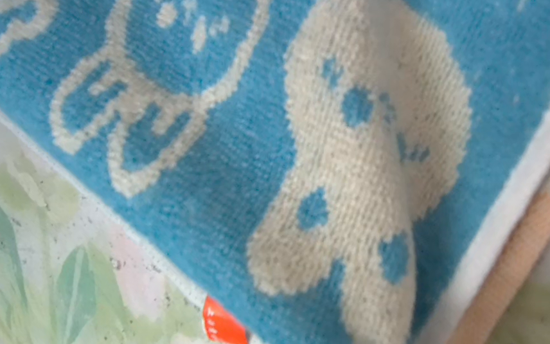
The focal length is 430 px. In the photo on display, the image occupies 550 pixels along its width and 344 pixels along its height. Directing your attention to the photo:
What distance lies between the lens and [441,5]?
0.08 metres

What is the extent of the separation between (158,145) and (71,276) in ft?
0.42

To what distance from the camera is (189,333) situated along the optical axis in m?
0.17

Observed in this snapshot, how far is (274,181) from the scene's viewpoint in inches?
3.93

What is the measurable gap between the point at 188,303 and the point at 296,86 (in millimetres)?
103

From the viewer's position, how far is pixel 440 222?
90 mm

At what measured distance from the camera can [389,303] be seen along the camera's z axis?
8.8 cm

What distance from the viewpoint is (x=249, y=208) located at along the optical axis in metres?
0.10

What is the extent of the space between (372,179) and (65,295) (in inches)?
7.16

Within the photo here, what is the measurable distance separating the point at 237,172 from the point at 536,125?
0.07m

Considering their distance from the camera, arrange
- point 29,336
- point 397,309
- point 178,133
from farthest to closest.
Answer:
1. point 29,336
2. point 178,133
3. point 397,309

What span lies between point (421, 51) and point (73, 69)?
9.2 cm

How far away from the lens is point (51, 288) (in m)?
0.23

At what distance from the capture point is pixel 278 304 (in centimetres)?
9.6

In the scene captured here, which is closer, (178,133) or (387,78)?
(387,78)

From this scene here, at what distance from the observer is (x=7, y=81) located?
141 mm

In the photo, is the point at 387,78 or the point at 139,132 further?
the point at 139,132

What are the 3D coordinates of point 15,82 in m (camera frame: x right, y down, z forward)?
(-0.067, -0.023, 0.140)

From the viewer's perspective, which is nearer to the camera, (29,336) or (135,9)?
(135,9)

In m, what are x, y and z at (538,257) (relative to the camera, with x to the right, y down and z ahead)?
(0.058, 0.018, 0.086)

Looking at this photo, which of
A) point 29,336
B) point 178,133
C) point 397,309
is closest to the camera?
point 397,309

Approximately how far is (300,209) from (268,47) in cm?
3.5

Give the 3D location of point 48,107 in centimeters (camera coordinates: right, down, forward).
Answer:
(-5.6, -1.6, 13.3)
